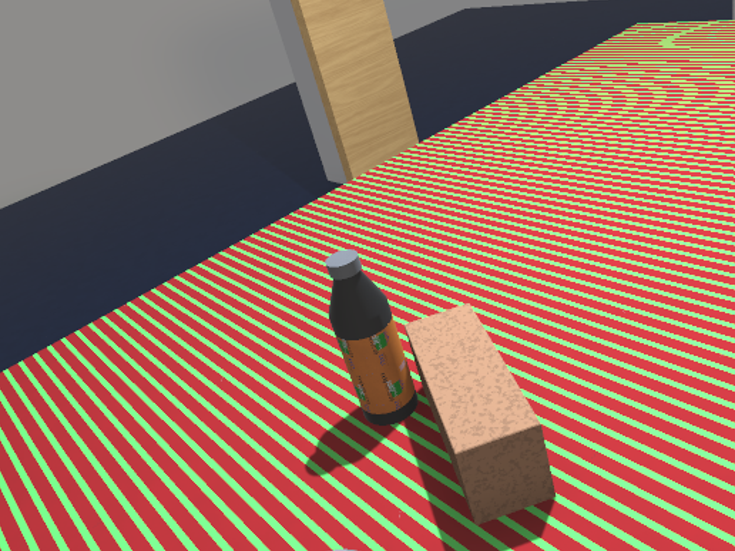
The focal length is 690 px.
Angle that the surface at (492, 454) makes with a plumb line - 0 deg
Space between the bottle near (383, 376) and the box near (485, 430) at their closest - 0.008 meters
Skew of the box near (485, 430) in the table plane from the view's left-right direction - 81 deg
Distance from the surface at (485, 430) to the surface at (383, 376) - 0.149 meters
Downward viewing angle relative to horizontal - 28 deg
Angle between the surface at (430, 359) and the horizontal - 0 deg
